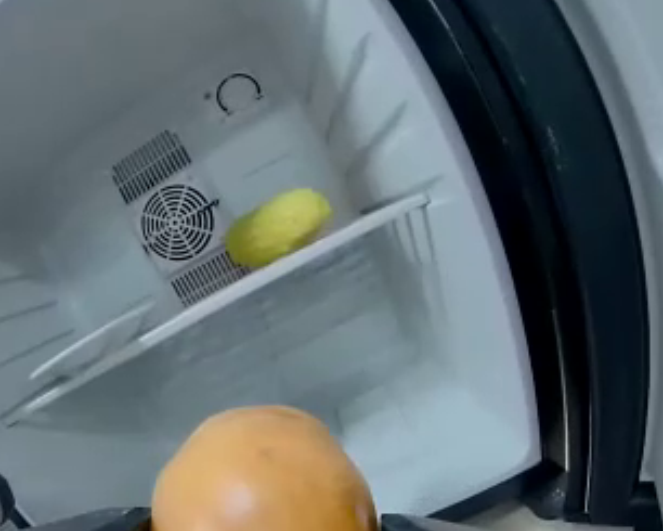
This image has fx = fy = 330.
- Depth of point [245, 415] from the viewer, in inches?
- about 3.2 in
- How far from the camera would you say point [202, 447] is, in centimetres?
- about 7.0 cm
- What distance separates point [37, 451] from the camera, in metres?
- about 0.170 m
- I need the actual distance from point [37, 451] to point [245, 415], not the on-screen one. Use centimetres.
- about 25.4 cm
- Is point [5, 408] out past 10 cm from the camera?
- yes
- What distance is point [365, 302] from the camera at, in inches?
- about 13.8 in
